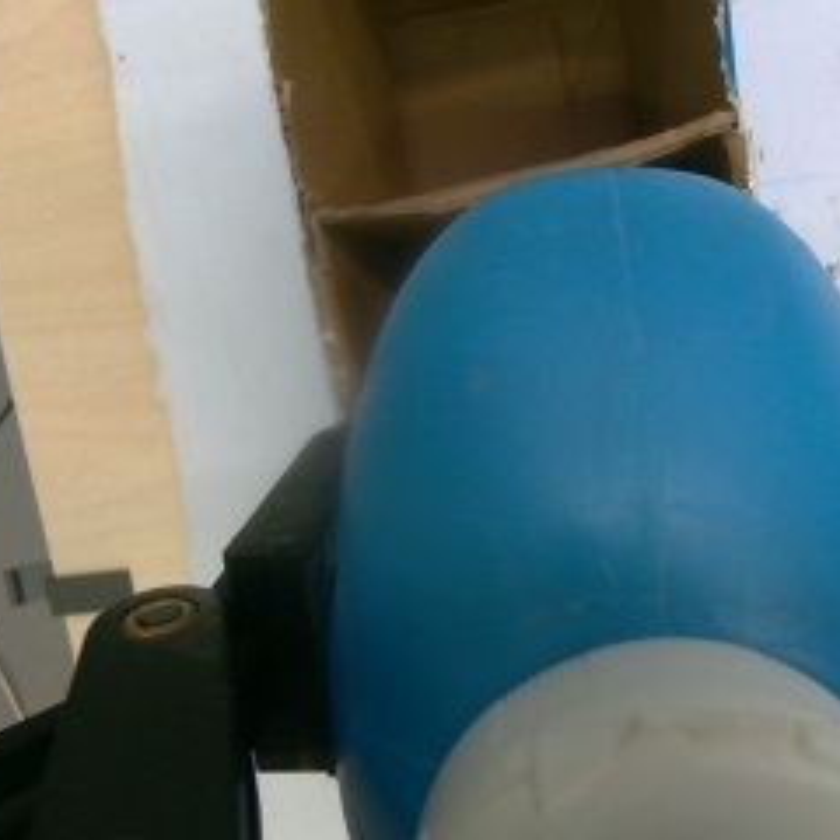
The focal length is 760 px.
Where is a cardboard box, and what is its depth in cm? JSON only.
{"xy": [453, 96], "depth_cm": 31.6}
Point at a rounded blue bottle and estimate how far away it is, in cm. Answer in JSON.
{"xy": [628, 460], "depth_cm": 6.5}
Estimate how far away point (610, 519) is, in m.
0.063
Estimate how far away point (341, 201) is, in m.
0.199
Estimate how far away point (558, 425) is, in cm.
6.7
